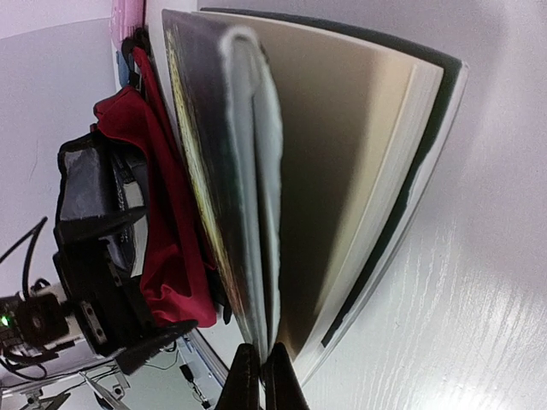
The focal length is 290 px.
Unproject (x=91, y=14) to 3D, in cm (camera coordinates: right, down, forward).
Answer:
(-48.6, -53.0, 59.7)

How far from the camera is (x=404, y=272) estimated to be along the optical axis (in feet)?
0.362

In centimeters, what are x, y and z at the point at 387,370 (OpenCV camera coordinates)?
(6.4, 8.7, 13.1)

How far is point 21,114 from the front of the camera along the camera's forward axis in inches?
22.77

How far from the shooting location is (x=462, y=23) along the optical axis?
6.3 centimetres

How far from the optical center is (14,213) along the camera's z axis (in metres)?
0.610

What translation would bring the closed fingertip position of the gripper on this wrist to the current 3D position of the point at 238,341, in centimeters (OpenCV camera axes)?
(-3.7, 11.4, 24.0)

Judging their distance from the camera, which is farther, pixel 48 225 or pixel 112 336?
pixel 48 225

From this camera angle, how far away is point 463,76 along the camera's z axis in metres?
0.070

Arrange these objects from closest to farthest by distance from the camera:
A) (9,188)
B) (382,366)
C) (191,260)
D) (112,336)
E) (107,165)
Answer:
(382,366)
(112,336)
(191,260)
(107,165)
(9,188)

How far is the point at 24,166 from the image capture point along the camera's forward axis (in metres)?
0.609

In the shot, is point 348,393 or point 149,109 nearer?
point 348,393

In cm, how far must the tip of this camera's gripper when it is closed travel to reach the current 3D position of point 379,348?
7.2

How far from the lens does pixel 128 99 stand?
0.321 metres

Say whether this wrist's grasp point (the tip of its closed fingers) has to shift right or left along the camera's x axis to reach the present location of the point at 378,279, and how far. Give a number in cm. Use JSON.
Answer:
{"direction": "right", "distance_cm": 4.8}

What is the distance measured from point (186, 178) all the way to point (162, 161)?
0.100ft

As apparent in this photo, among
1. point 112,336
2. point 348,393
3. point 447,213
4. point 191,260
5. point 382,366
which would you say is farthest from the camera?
point 191,260

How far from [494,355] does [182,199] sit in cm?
27.4

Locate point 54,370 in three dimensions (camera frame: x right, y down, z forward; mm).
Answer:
(-741, 573, 727)

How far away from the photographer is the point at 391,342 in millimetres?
125

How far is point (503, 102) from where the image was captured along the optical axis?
0.203 ft

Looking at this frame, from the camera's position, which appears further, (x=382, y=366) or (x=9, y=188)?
(x=9, y=188)

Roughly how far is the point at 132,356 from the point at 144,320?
4.5 centimetres

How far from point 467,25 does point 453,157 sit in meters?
0.043

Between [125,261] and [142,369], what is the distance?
812mm

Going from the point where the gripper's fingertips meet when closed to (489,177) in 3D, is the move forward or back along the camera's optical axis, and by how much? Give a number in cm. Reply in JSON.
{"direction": "back", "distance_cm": 2.2}

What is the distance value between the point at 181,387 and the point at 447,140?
126.8cm
